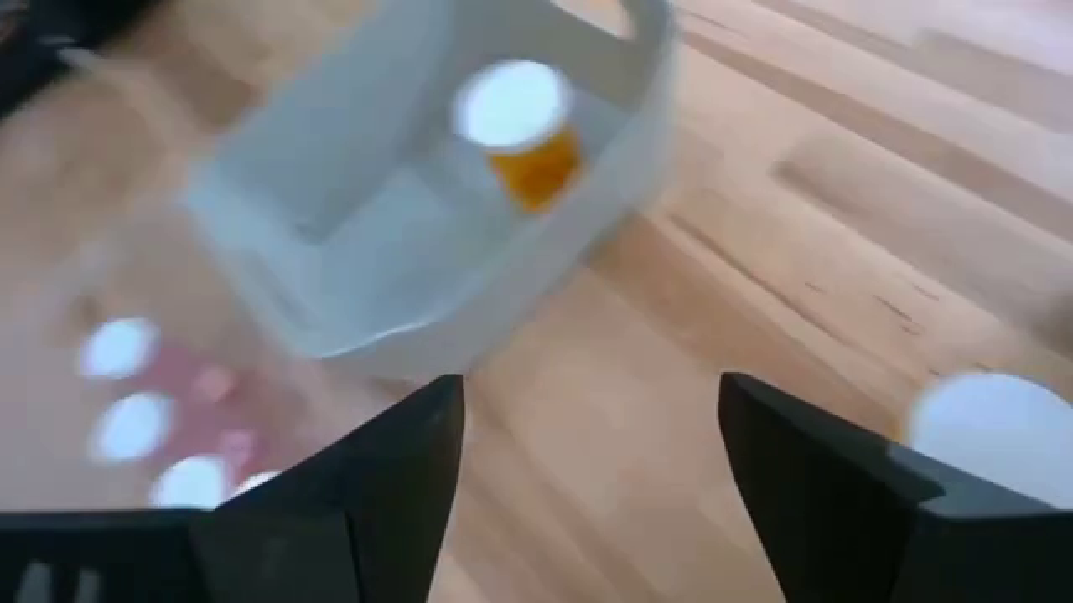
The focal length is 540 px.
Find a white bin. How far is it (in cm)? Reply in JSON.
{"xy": [386, 258], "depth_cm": 29.4}
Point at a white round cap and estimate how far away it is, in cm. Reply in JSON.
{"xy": [512, 103], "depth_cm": 22.8}
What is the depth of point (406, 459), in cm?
7.2
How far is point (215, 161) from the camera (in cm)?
24.3
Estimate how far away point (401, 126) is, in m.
0.297
